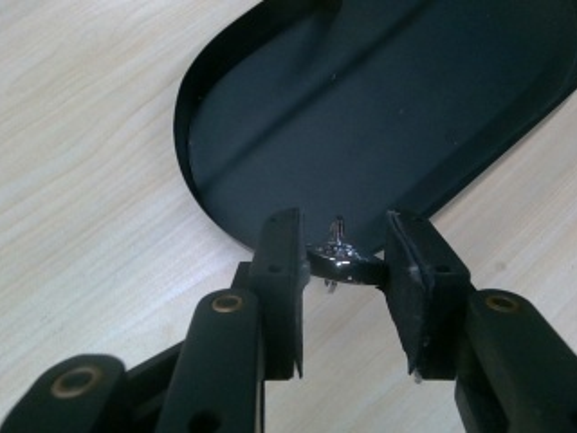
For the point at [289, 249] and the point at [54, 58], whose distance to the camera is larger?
The point at [54, 58].
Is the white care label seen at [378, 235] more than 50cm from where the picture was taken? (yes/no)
Not visible.
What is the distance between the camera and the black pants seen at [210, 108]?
Not in frame.
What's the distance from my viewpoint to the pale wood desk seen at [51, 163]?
23.6cm.
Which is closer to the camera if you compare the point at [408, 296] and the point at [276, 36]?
The point at [408, 296].
